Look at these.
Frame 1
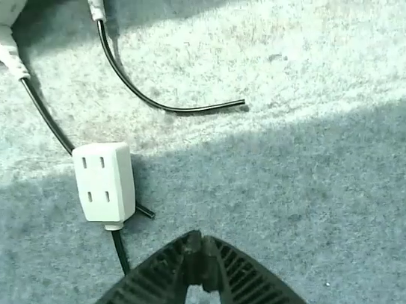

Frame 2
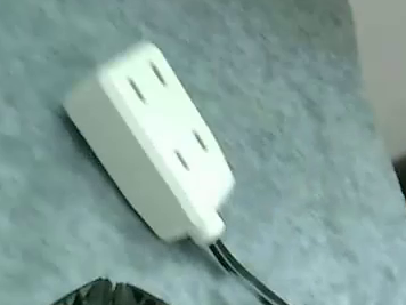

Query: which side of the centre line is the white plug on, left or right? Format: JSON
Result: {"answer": "left"}
